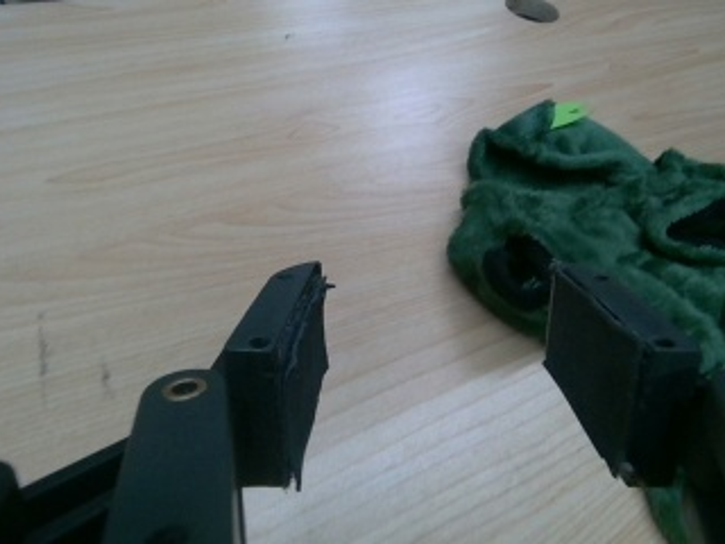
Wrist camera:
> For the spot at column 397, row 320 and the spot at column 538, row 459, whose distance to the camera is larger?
spot at column 397, row 320
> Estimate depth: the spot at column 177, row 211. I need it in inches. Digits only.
9.8
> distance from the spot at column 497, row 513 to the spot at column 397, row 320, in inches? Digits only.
3.4
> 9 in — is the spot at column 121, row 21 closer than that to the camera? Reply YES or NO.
NO
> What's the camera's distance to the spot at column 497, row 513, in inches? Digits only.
7.0
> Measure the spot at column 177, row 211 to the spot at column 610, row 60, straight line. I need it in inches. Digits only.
13.9
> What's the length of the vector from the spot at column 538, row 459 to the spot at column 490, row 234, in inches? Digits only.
4.0
